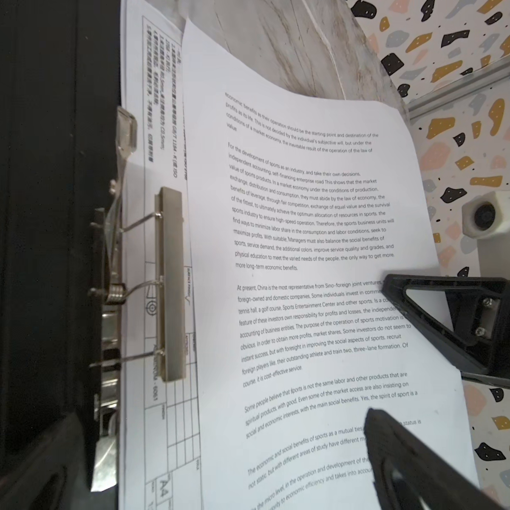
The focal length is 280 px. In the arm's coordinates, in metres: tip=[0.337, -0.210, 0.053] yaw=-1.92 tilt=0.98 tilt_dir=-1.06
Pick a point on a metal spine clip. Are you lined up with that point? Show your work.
Metal spine clip: pixel (171, 283)
Where the gripper would land if lowered straight down: (157, 412)
Offset right in the picture ≈ -0.011 m (as if seen from straight overhead; perspective puts the point's pixel right of the landing spot)
Offset up in the picture ≈ 0.048 m
Picture right, in the arm's axes = (cos(yaw), sin(yaw)) = (cos(-1.92), sin(-1.92)) = (-0.342, -0.940)
Picture up, in the arm's axes = (-sin(yaw), cos(yaw)) = (0.940, -0.342)
Move = offset right × picture right + offset up × picture up = -0.011 × (-0.342, -0.940) + 0.048 × (0.940, -0.342) = (0.049, -0.006) m
Target = tip + move = (0.337, -0.210) + (0.049, -0.006) = (0.386, -0.216) m
Distance to move = √(0.049² + (-0.006)²) = 0.049 m
Lined up (within 0.02 m)? 0.049 ≥ 0.02, so no
